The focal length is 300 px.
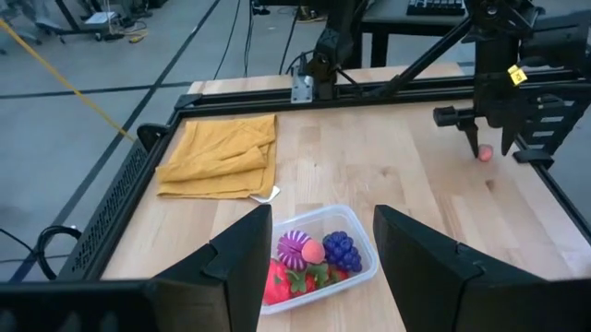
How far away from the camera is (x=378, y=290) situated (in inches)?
16.10

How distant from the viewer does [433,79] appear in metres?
0.73

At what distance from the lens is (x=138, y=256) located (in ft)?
1.58

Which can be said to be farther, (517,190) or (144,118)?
(144,118)

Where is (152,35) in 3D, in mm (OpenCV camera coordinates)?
(-1809, -1670, 3700)

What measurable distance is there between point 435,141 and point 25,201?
2.37 meters

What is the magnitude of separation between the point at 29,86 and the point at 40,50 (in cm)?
105.9

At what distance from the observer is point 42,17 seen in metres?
3.92

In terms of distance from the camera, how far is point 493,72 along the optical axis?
1.499ft

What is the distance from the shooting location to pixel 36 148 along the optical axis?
7.409ft

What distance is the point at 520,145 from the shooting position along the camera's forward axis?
0.57 m

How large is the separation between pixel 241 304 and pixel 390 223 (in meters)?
0.05

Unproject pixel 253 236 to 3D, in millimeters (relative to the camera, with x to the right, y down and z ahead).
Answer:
(-12, 18, 79)

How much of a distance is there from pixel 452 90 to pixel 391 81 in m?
0.15

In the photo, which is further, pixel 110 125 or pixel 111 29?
pixel 111 29

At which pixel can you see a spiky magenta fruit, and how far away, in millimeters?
(295, 248), 413 millimeters

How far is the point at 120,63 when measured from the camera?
3209 millimetres

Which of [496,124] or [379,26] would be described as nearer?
[496,124]
